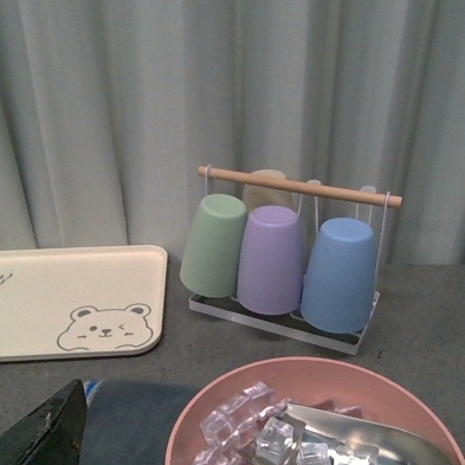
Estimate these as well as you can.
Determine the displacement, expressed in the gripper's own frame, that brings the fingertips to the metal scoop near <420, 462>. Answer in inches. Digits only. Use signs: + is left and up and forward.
-4.6, -7.3, 5.3

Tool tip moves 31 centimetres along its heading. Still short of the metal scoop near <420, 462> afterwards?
No

